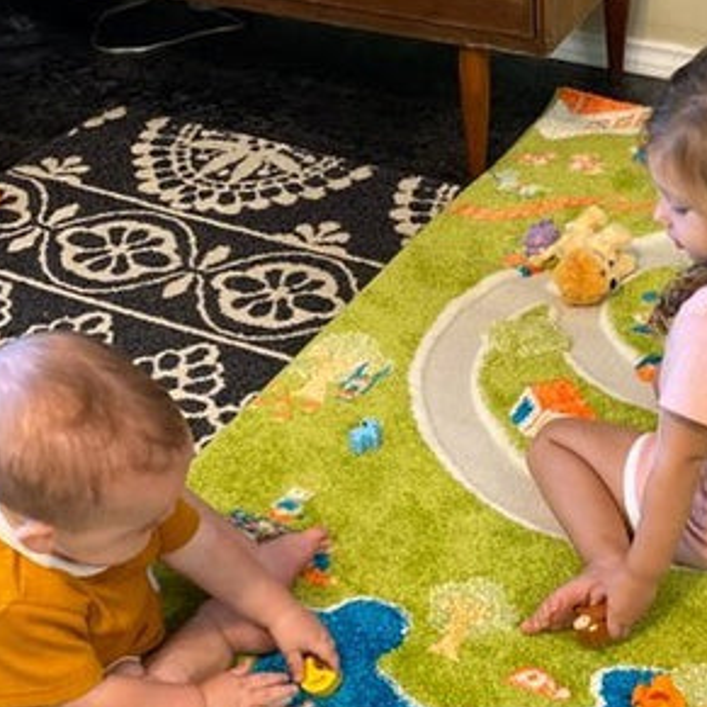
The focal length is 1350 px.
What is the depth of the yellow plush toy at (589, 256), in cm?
176.4
